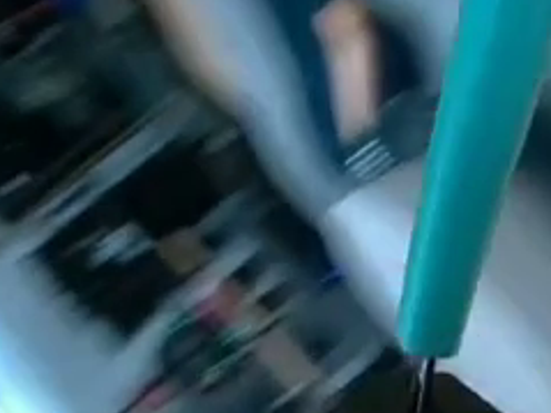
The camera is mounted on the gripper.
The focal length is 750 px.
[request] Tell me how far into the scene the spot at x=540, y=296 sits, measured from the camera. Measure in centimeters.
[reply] In camera coordinates, the spot at x=540, y=296 has a depth of 25.9cm.
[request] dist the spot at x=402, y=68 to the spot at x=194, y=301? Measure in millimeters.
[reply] In the real scene, the spot at x=402, y=68 and the spot at x=194, y=301 are separated by 3254mm, point to point.
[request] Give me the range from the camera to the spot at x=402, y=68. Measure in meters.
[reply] The spot at x=402, y=68 is at a depth of 0.364m.
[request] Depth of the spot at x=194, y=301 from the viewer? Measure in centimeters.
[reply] The z-distance from the camera to the spot at x=194, y=301 is 354.7cm.
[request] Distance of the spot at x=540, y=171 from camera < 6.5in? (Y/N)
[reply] N
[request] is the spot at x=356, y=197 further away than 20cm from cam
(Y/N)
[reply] Y
